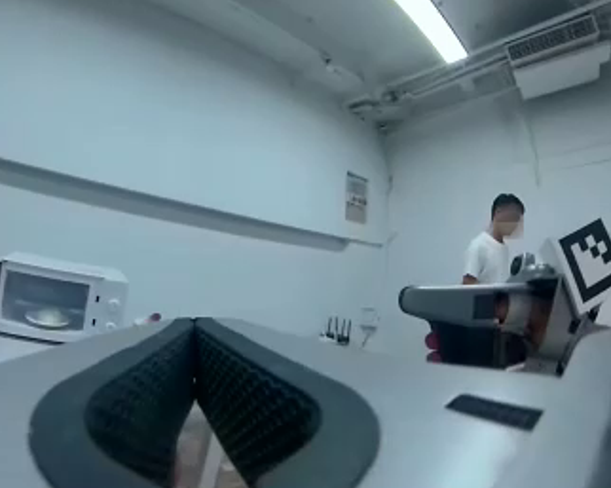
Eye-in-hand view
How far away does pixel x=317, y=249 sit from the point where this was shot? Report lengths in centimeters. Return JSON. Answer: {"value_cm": 315.3}
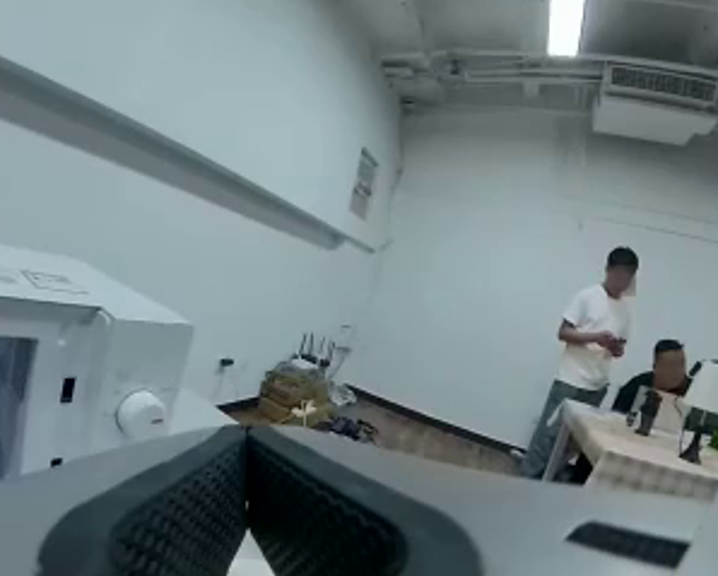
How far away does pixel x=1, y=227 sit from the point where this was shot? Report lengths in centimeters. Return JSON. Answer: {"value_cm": 81.4}
